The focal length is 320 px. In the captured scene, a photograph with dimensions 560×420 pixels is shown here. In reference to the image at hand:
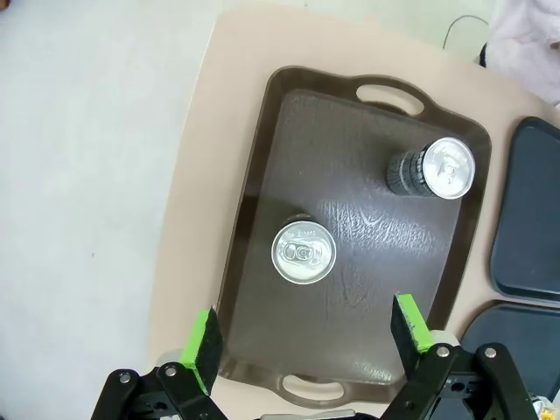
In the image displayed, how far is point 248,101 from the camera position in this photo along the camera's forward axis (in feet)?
1.146

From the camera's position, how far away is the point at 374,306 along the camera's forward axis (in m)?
0.380

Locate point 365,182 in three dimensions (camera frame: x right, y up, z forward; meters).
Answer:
(0.092, 0.051, 0.359)

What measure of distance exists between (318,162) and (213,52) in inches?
7.48

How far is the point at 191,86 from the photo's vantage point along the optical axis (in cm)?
35.8

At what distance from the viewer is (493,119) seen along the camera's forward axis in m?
0.348

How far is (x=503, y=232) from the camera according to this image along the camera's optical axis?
36.6cm

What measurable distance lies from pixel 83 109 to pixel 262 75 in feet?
0.890

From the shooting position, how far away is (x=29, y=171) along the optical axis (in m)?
0.406

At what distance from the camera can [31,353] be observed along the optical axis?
0.995 metres

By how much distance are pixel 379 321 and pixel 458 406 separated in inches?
9.32

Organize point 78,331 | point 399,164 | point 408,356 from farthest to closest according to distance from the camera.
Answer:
1. point 78,331
2. point 399,164
3. point 408,356

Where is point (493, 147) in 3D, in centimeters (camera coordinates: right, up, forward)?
(27.9, 10.6, 35.3)

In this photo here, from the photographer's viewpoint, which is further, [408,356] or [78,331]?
[78,331]

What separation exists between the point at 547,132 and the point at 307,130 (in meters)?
0.370

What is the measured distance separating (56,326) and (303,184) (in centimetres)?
104.1

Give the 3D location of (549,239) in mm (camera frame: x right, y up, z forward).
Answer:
(406, -20, 367)

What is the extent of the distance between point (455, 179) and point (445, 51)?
0.223 meters

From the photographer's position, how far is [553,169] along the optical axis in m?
0.352

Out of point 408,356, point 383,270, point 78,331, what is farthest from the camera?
point 78,331

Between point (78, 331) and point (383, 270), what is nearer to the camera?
point (383, 270)

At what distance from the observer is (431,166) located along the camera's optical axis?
0.241 metres
